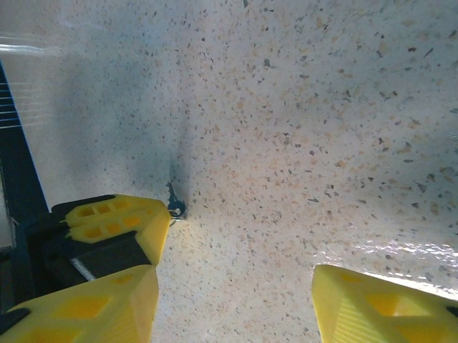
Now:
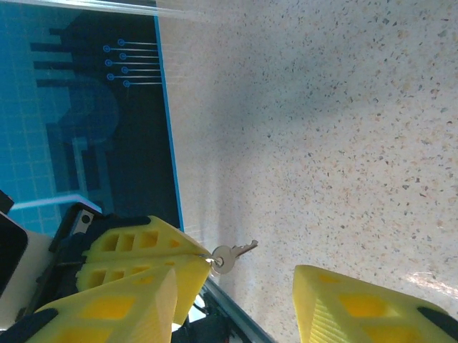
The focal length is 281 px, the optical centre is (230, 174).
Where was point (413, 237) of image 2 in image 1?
[211, 246]
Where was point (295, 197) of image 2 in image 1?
hidden
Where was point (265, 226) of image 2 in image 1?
hidden
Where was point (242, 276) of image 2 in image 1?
hidden
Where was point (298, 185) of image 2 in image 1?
hidden
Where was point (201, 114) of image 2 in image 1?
[55, 155]
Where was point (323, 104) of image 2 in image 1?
[130, 133]
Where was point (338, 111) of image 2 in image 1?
[140, 138]
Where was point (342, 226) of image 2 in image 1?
[170, 248]
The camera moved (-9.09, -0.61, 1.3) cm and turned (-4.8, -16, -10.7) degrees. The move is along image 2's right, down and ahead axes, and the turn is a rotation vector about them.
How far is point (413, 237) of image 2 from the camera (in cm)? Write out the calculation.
Match in image 1: (211, 246)
Lens distortion: small
Without the rotation = (211, 246) rotated by (4.8, 16, 10.7) degrees = (279, 225)
Shift in x = 279 − 413 = -134 px
Pixels from centre = 279 − 230 = 49 px
Depth = (focal length × move right − pixels from centre × move ahead) ÷ shift = (281 × (-9.09) − 49 × 1.3) ÷ (-134) = (-2554.29 − 63.7) ÷ (-134) = -2617.99 ÷ (-134) = 19.5 cm
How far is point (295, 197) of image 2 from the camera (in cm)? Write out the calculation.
Match in image 1: hidden, so can't triangulate
Depth ≈ 30.4 cm
